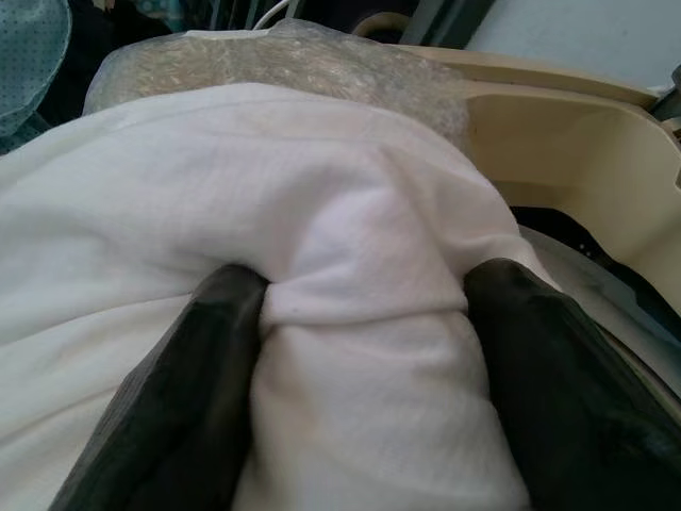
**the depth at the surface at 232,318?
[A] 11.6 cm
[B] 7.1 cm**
B

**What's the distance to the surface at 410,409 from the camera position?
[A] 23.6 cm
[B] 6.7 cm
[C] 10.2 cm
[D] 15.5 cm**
B

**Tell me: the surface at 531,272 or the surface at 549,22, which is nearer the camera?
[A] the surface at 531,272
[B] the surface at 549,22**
A

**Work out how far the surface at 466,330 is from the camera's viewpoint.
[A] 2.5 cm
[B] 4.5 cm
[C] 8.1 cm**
C

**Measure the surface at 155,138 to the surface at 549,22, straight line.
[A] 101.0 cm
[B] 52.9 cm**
B

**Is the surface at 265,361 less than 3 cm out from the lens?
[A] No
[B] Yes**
A

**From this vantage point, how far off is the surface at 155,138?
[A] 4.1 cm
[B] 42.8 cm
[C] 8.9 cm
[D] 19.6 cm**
C

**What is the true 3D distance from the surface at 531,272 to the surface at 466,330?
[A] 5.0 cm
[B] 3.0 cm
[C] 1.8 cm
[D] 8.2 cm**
C

